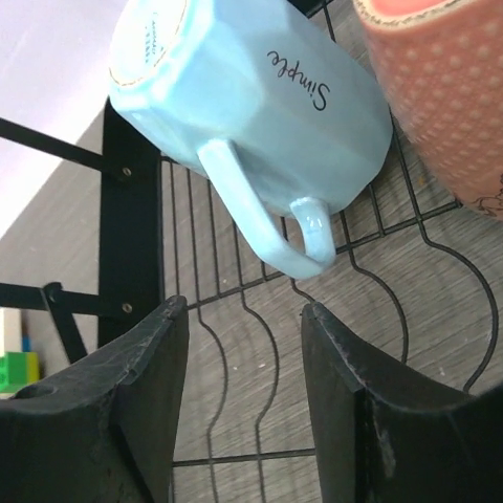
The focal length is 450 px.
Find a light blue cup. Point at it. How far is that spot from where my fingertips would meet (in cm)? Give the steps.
Where the fingertips would meet: pixel (243, 312), depth ≈ 14.9 cm
Light blue cup: pixel (240, 89), depth ≈ 15.3 cm
Ahead = object depth - fingertip depth = 15.3 - 14.9 = 0.4 cm
Right of the fingertips ≈ -0.1 cm
Down from the fingertips ≈ -7.5 cm
Total distance = sqrt(ahead^2 + right^2 + down^2) = sqrt(0.4^2 + (-0.1)^2 + (-7.5)^2) = 7.5 cm
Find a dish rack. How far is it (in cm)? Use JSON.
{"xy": [154, 191], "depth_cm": 32.3}
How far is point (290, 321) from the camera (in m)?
0.259
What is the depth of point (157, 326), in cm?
11.6
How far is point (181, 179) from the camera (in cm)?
35.7
